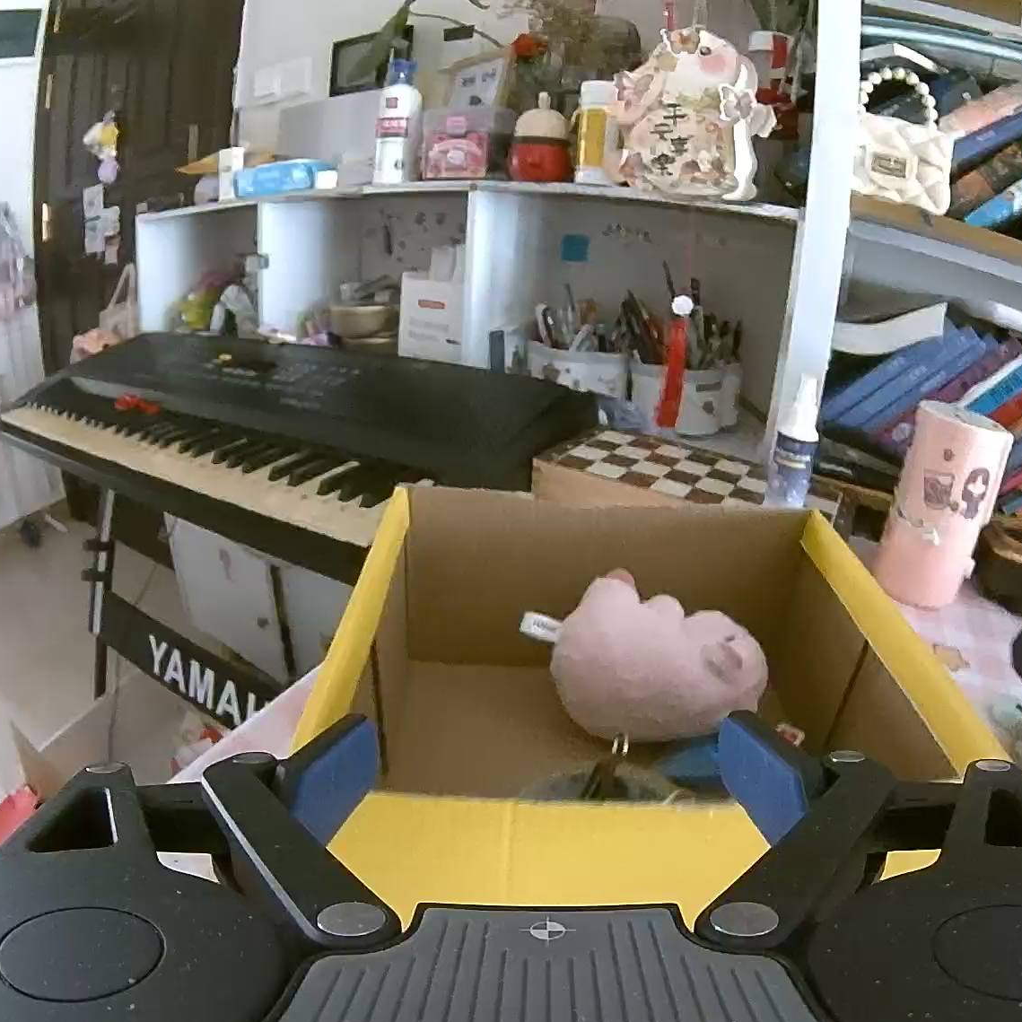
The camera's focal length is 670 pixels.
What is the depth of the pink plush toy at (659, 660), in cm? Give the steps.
Real span ≈ 6.9 cm
Edge pixels: (627, 735), (682, 609)
Apparent span = √((682 - 627)² + (735 - 609)²) = 137 px
Distance = focal length × real span / apparent span = 670 × 6.9 / 137 = 33.7 cm
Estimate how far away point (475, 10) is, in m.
0.79
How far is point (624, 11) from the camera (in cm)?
65.3
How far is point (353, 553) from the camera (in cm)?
51.3
